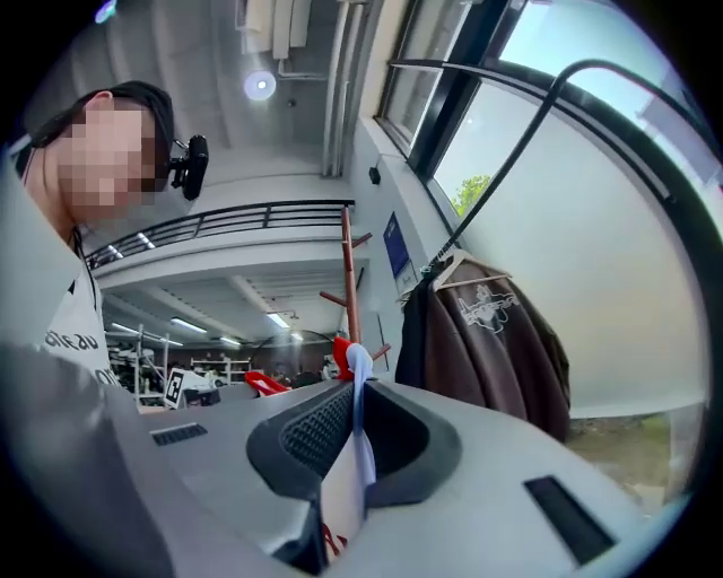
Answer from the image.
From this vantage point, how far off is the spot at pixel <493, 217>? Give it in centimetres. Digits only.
76.7
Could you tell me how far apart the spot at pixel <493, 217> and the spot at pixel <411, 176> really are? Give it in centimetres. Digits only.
81.4
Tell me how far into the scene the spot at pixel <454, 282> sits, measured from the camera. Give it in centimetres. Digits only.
50.1
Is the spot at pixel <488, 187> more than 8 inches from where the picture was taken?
Yes.
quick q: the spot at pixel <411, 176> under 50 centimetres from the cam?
No.
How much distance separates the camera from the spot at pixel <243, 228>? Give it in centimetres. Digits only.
231.5
